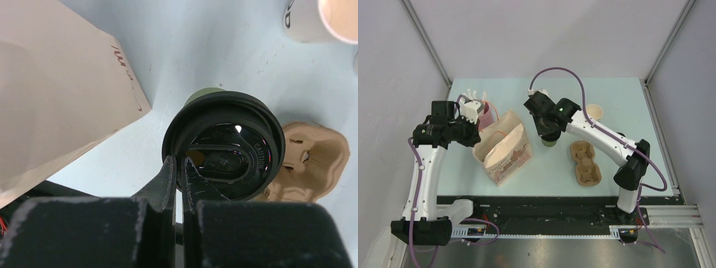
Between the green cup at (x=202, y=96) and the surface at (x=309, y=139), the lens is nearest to the green cup at (x=202, y=96).
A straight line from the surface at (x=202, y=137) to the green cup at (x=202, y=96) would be three centimetres long.
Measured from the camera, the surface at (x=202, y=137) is fifteen centimetres away.
